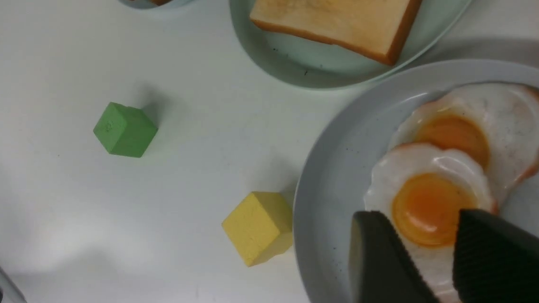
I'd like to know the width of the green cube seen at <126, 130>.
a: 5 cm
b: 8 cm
a
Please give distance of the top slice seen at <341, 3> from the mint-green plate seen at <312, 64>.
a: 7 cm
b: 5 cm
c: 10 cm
b
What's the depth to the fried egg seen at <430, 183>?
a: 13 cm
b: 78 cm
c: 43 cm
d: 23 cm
d
